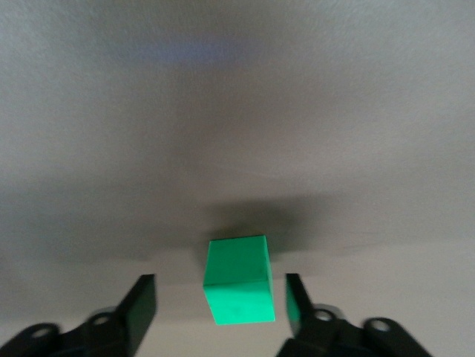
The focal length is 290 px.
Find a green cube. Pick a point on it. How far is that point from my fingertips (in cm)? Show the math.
Where the fingertips would meet: pixel (220, 284), depth ~ 16.4 cm
Green cube: pixel (237, 285), depth ~ 14.8 cm
Ahead = object depth - fingertip depth = 14.8 - 16.4 = -1.6 cm
Right of the fingertips ~ 1.0 cm
Down from the fingertips ~ -0.5 cm
Straight-line distance = sqrt(ahead**2 + right**2 + down**2) = sqrt((-1.6)**2 + 1.0**2 + (-0.5)**2) = 2.0 cm
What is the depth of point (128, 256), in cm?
19.1
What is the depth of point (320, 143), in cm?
14.4
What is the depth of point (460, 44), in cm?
11.8
